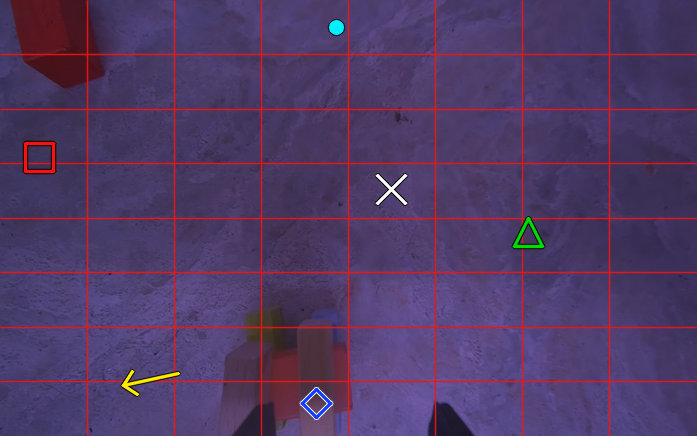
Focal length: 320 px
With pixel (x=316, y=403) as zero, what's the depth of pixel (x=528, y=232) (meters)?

0.084

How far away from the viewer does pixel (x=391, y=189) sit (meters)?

0.221

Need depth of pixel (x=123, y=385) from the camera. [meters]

0.203

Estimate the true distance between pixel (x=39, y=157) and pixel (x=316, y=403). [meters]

0.246

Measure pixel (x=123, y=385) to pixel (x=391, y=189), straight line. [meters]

0.209

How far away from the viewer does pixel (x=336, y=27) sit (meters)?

0.240

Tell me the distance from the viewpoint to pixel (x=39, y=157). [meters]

0.227

